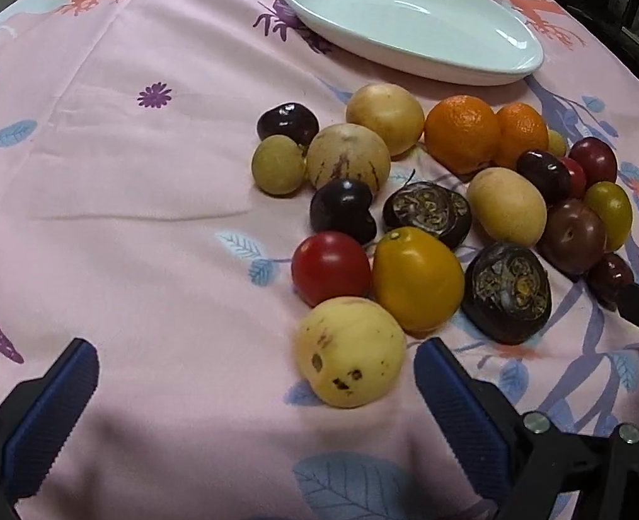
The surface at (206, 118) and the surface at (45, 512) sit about 22.6cm from each other.
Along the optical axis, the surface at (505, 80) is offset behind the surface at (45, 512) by 16.5cm.
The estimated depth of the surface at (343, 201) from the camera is 16.3cm.
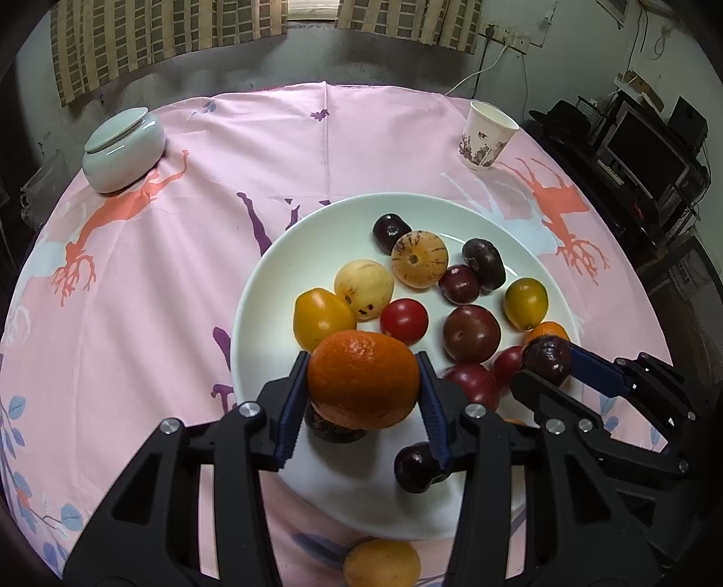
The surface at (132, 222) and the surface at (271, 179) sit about 16.9cm from each other.
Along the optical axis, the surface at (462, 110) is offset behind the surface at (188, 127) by 10.8cm.
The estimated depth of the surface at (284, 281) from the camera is 18.4cm.
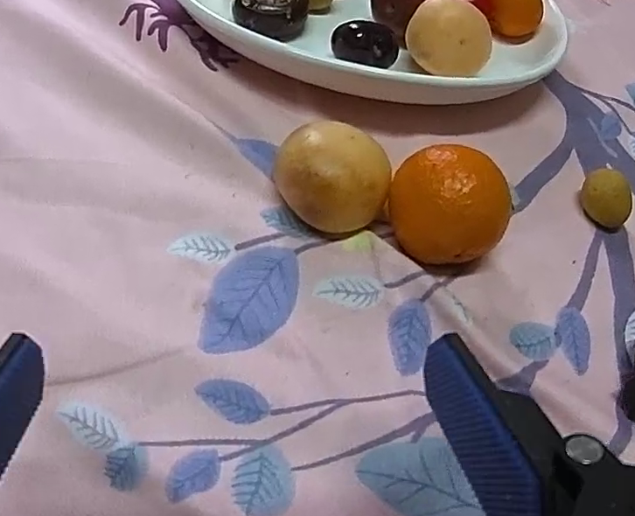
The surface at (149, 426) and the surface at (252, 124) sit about 14.2cm from each other.
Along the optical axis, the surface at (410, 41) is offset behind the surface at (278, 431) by 9.6cm.
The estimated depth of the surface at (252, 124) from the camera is 23.7cm.
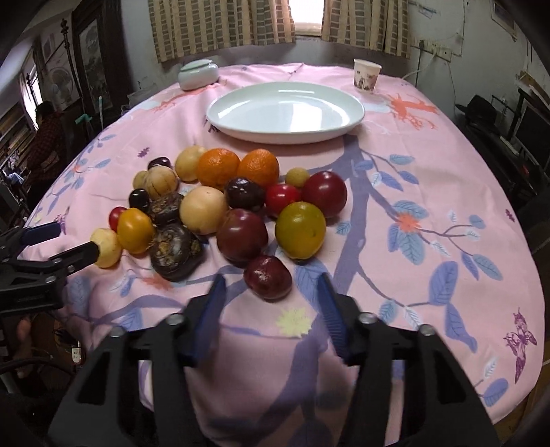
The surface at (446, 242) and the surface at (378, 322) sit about 14.9cm from each other.
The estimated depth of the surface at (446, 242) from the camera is 15.1cm.
